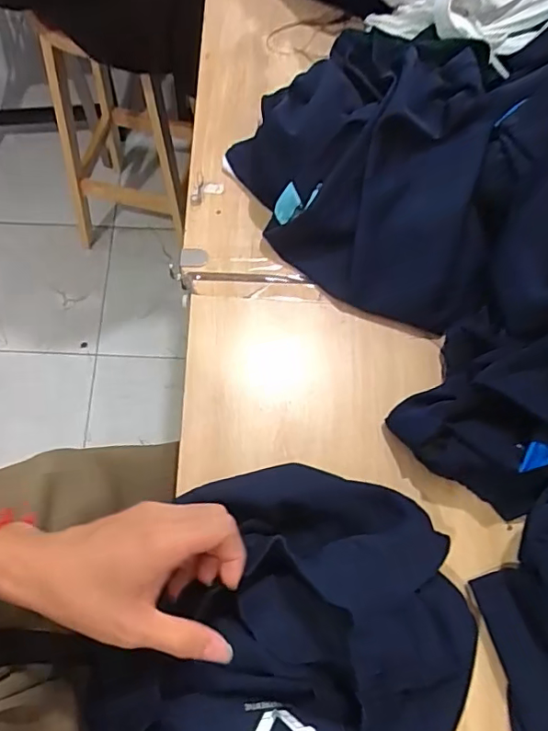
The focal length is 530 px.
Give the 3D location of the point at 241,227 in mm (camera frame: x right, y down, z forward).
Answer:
(-37, -144, 584)

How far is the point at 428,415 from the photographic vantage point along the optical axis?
1.567ft

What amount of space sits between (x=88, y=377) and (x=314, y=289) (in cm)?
99.9

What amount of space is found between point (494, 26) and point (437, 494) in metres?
0.517

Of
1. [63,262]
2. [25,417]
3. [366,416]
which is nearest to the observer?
[366,416]

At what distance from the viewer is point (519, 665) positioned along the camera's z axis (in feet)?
1.384

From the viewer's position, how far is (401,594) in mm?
402

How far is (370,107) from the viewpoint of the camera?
545 millimetres

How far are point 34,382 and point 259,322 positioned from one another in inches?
40.95

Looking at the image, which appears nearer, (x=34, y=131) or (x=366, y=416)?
(x=366, y=416)

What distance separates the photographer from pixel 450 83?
0.566 meters

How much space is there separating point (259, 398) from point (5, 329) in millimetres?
1187

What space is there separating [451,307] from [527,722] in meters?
0.361

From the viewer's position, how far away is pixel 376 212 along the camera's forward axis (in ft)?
1.787

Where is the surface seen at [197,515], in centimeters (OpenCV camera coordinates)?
(-5.4, 10.6, 35.8)

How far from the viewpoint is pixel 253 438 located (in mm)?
493

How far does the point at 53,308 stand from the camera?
4.796 feet

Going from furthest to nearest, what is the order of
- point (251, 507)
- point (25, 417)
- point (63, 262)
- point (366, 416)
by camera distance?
point (63, 262) → point (25, 417) → point (366, 416) → point (251, 507)

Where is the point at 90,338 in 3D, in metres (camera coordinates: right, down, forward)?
(-0.509, -0.070, 1.431)

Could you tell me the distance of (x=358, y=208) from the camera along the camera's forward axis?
0.532 meters

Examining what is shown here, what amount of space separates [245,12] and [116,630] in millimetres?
726

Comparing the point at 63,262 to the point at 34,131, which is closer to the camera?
the point at 63,262

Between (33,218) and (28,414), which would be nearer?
(28,414)
